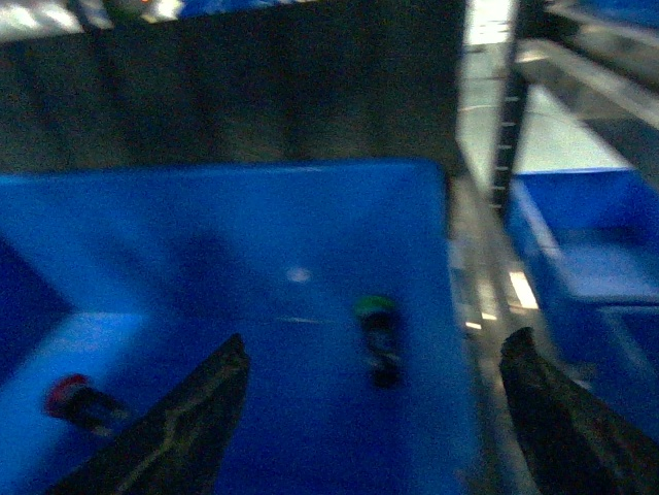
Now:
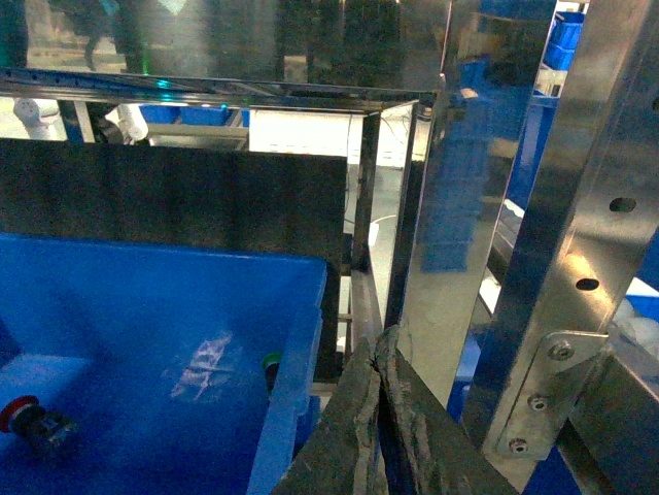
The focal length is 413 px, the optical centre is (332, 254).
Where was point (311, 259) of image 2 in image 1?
[413, 162]
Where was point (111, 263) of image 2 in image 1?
[144, 199]
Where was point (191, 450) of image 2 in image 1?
[280, 430]
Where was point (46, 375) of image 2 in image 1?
[106, 338]
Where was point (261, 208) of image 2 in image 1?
[330, 93]
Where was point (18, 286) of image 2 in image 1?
[49, 239]
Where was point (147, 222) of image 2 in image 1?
[177, 137]
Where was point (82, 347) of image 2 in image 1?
[139, 302]
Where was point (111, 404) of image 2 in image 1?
[180, 372]
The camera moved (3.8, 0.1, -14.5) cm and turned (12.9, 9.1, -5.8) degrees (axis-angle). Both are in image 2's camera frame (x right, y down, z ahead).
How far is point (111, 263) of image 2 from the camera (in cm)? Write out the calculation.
In image 1: (144, 199)
Lens distortion: small
Without the rotation = (144, 199) rotated by (-12.9, -9.1, 5.8) degrees = (63, 268)
Disparity in x = 63 - 111 = -48 px
Pixels from centre = 63 - 332 = -269 px
Depth = (focal length * move right - pixels from centre * move ahead) / disparity = (413 * 3.8 - (-269) * (-14.5)) / (-48) = (1569.4 - 3900.5) / (-48) = -2331.1 / (-48) = 48.6 cm
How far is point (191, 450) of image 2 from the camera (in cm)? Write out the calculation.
In image 1: (280, 430)
Lens distortion: small
Without the rotation = (280, 430) rotated by (-12.9, -9.1, 5.8) degrees = (173, 553)
Disparity in y = 553 - 450 = 103 px
Pixels from centre = 553 - 254 = 299 px
Depth = (focal length * move down - pixels from centre * move ahead) / disparity = (413 * 0.1 - 299 * (-14.5)) / 103 = (41.3 - (-4335.5)) / 103 = 4376.8 / 103 = 42.5 cm
